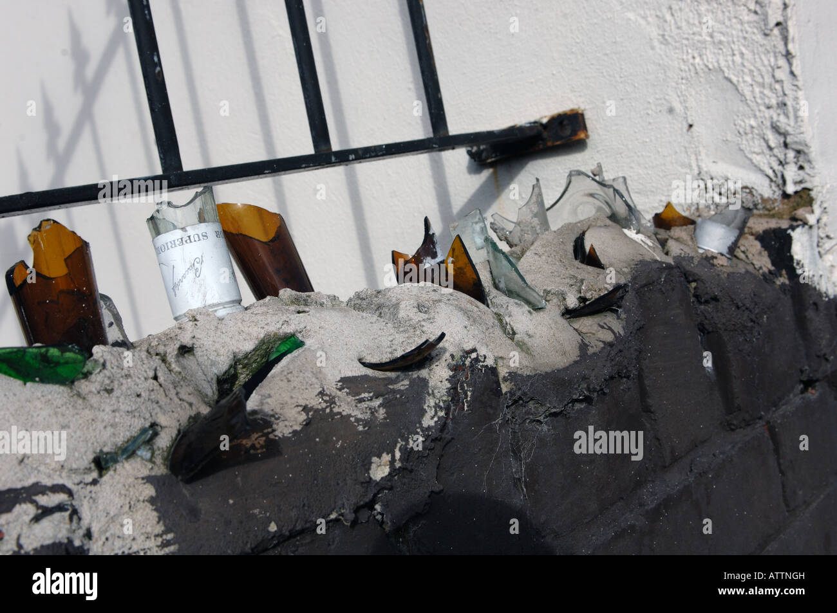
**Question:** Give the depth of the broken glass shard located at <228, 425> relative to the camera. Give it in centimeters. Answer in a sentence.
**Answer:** The broken glass shard located at <228, 425> has a depth from the camera of 70.4cm.

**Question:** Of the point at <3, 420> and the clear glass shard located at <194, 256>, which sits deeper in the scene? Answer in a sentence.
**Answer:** Of the pair the point at <3, 420> and the clear glass shard located at <194, 256>, the one farther out is the clear glass shard located at <194, 256>.

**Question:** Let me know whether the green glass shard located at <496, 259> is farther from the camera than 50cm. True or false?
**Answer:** true

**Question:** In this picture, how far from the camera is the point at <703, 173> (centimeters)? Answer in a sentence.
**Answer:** The point at <703, 173> has a depth from the camera of 126.6cm.

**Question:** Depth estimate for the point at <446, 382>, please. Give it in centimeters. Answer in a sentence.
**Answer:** In camera coordinates, the point at <446, 382> has a depth of 80.5cm.

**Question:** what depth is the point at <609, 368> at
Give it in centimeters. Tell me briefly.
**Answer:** The depth of the point at <609, 368> is 94.9cm.

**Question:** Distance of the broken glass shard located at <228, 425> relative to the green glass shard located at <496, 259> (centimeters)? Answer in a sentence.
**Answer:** The straight-line distance between the green glass shard located at <496, 259> and the broken glass shard located at <228, 425> is 38.7cm.

